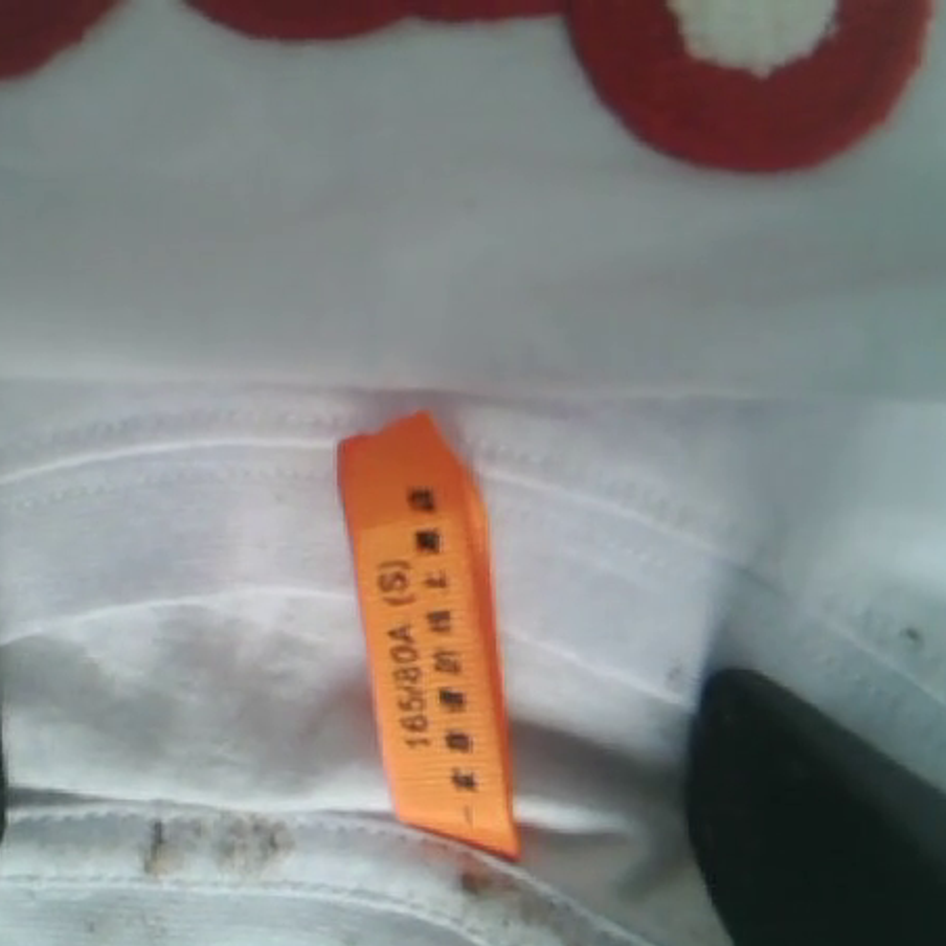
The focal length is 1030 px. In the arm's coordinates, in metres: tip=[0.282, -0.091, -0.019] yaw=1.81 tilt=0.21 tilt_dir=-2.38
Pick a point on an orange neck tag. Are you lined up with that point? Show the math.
Orange neck tag: pixel (430, 628)
Where the gripper would land: (343, 735)
Error right in the picture ≈ 0.009 m
Error up in the picture ≈ 0.017 m
Picture right, in the arm's axes = (cos(yaw), sin(yaw)) = (cos(1.81), sin(1.81)) = (-0.237, 0.972)
Picture up, in the arm's axes = (-sin(yaw), cos(yaw)) = (-0.972, -0.237)
Move = error right × picture right + error up × picture up = 0.009 × (-0.237, 0.972) + 0.017 × (-0.972, -0.237) = (-0.019, 0.005) m
Target = tip + move = (0.282, -0.091) + (-0.019, 0.005) = (0.263, -0.086) m
Distance to move = √((-0.019)² + 0.005²) = 0.01965 m
Lined up (within 0.02 m)? 0.01965 < 0.02, so yes
